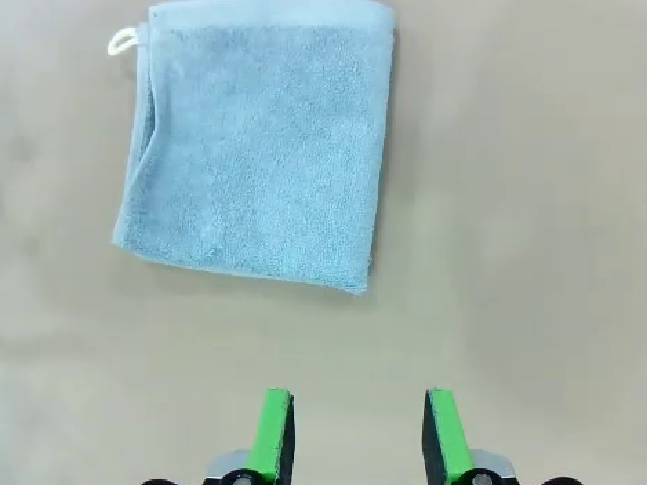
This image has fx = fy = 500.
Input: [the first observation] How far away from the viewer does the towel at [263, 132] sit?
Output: 327 millimetres.
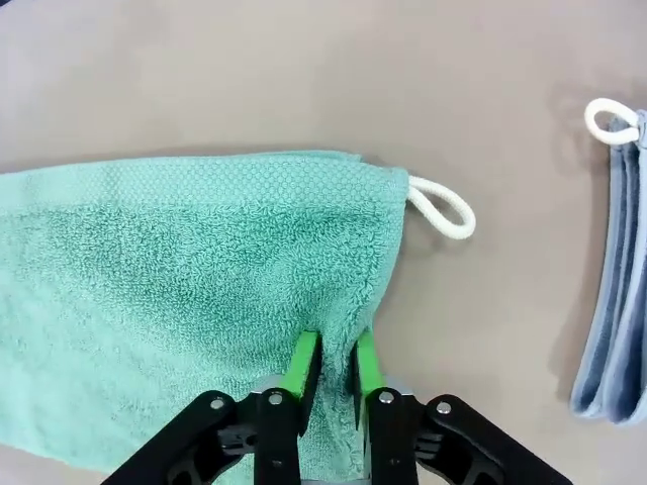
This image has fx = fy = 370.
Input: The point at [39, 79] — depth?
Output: 133 millimetres.
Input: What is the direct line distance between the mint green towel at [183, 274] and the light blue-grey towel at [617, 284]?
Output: 207 millimetres.
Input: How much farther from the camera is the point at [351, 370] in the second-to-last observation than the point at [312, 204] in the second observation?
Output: 198 millimetres.
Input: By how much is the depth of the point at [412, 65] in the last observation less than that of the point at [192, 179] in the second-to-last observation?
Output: 201 millimetres.
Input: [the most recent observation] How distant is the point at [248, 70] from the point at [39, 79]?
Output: 118 millimetres.
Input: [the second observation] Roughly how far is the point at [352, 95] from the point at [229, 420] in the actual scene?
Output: 124 millimetres.
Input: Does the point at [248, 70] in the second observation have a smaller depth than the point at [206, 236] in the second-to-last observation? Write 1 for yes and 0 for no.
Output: 1
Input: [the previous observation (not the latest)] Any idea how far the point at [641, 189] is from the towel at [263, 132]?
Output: 252 millimetres.
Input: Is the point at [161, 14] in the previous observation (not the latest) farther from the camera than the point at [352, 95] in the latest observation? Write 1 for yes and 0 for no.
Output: 1
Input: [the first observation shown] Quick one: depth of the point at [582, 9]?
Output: 276 millimetres.
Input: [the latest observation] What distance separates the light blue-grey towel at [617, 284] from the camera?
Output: 147 millimetres.
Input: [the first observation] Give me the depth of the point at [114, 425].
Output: 373 millimetres.
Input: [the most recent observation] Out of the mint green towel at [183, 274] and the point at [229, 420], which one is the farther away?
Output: The mint green towel at [183, 274].
